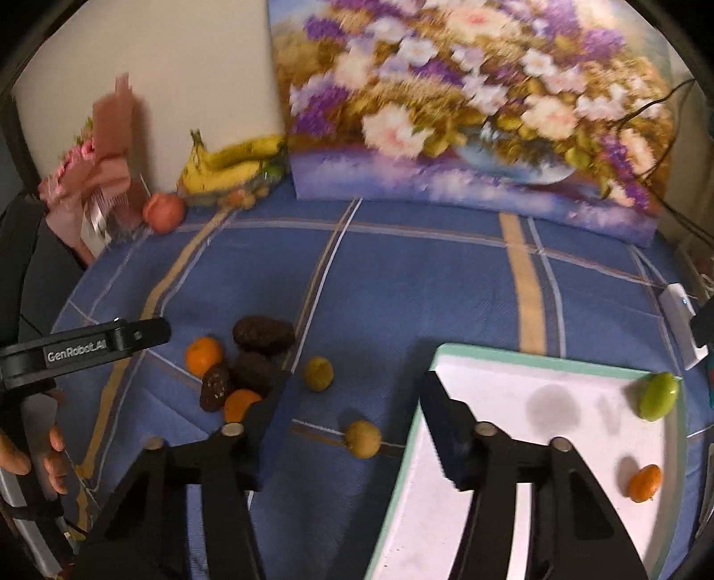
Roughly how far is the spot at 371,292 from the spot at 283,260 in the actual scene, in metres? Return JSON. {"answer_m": 0.114}
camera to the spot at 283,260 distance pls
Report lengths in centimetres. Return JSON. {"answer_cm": 30.2}
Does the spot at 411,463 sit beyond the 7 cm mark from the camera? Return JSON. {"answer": true}
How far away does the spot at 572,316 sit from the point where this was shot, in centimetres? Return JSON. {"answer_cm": 20.6}
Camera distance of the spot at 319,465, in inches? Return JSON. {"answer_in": 6.8}
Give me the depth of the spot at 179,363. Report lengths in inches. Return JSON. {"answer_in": 9.4}
